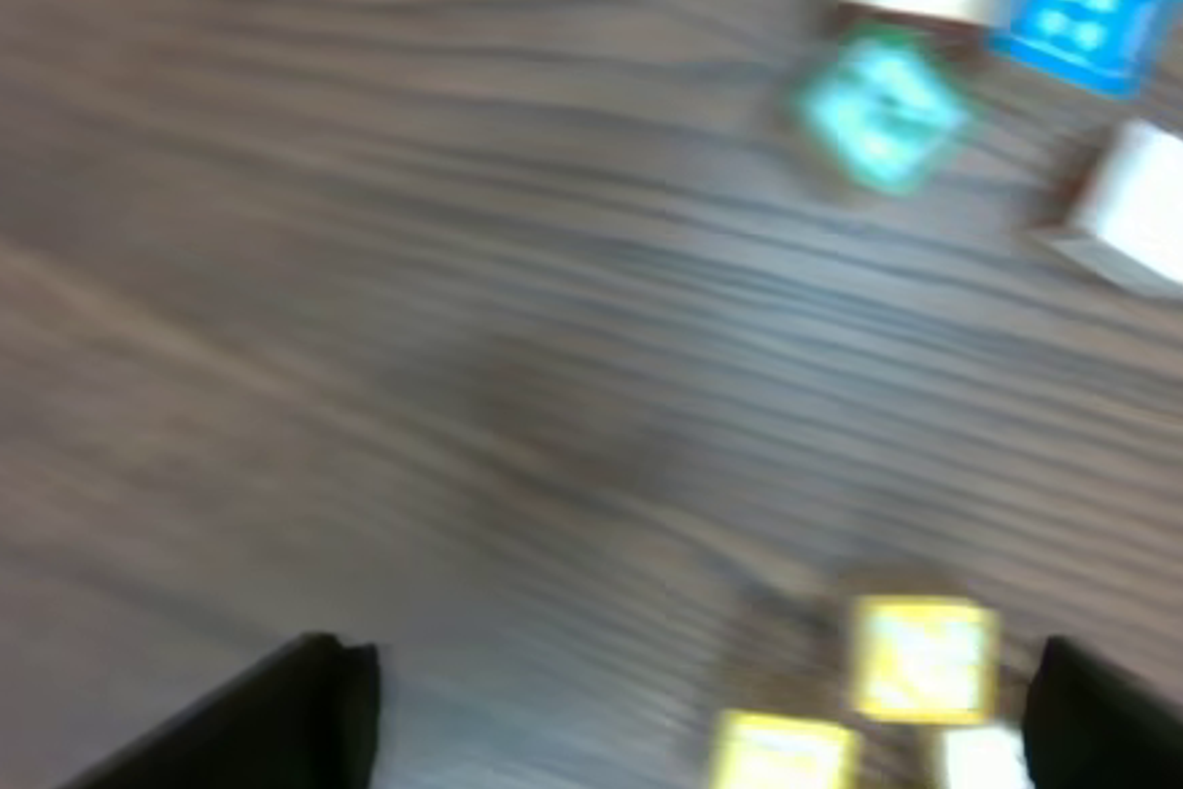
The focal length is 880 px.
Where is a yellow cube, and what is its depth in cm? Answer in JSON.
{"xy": [788, 755], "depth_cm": 21.3}
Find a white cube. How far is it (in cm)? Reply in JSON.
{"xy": [1170, 211], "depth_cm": 20.6}
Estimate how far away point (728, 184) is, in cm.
23.2
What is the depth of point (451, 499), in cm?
23.6
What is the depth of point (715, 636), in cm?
24.2
